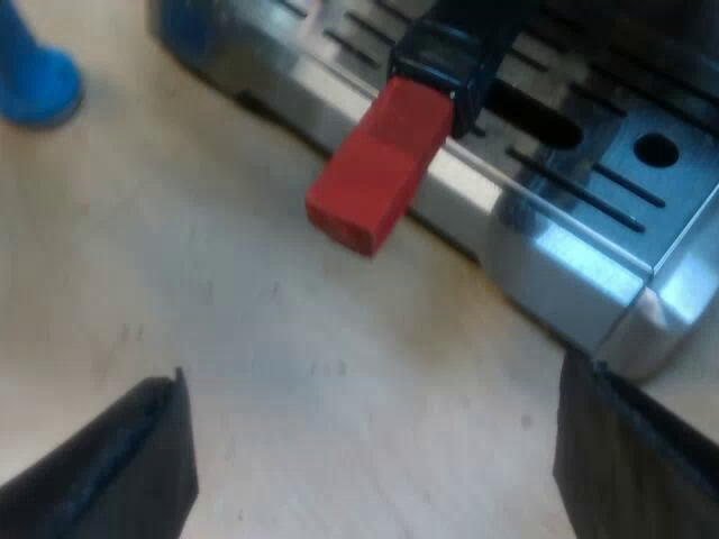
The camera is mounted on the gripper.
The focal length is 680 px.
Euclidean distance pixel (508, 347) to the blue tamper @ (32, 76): 29 centimetres.
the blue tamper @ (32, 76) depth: 37 centimetres.
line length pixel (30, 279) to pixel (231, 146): 12 centimetres.
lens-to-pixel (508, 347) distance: 32 centimetres.
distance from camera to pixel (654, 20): 32 centimetres.
